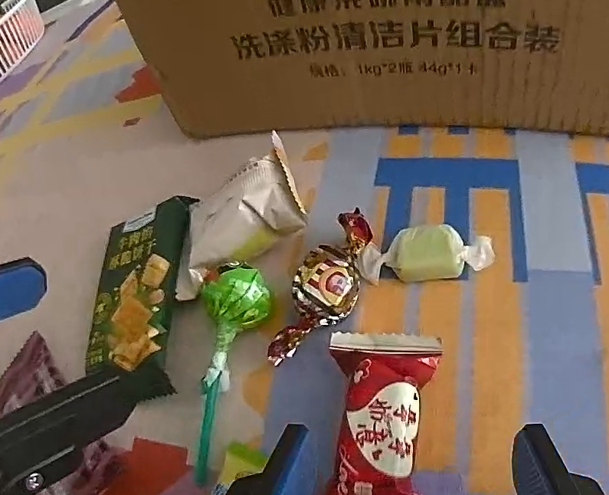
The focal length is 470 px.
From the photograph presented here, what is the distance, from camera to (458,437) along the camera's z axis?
0.431ft

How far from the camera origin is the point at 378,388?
130 mm

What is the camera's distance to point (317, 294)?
158 millimetres

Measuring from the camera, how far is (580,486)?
0.230 feet

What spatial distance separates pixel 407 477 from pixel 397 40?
6.27 inches

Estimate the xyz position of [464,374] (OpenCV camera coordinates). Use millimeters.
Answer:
(51, 41, 143)

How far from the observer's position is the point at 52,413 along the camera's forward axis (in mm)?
95

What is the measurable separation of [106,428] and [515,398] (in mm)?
122

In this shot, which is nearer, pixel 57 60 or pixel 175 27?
pixel 175 27

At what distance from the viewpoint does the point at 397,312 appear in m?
0.16

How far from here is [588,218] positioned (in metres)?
0.16

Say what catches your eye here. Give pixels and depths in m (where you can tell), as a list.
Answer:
- green lollipop (234, 297): 0.161 m
- gold-and-red candy (325, 280): 0.159 m
- pale green sweet (429, 253): 0.162 m
- pale packet (247, 213): 0.177 m
- green cracker bag (135, 295): 0.180 m
- small yellow-green wrapper (240, 467)

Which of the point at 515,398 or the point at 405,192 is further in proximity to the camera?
the point at 405,192

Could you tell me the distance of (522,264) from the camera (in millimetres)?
160

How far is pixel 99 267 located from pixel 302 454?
162mm

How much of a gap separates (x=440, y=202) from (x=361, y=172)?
0.130ft

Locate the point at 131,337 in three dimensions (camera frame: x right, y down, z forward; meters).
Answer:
(-0.067, 0.032, 0.170)

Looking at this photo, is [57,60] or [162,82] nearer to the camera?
[162,82]
